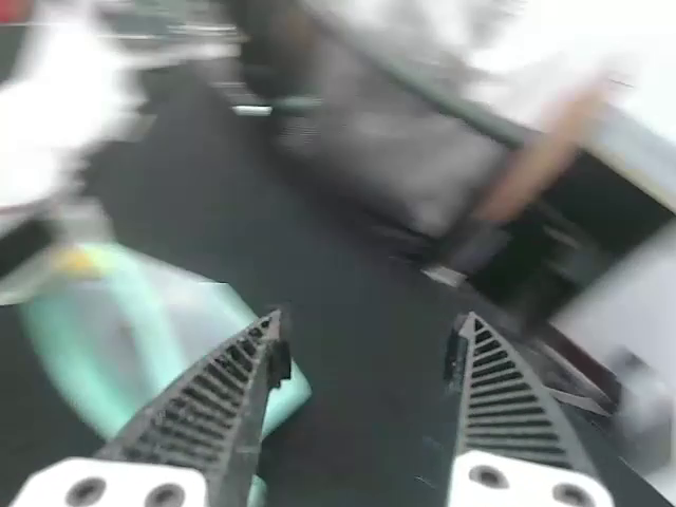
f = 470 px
Input: What's the difference between how far the surface at <350, 144> is and how far the surface at <231, 483> is from the camera?
Output: About 0.561 meters.
Input: The surface at <350, 144> is how far from the surface at <211, 208>?
Output: About 0.253 meters.
Input: How far from the surface at <377, 96> is the surface at <435, 388>?
Output: About 0.354 meters.
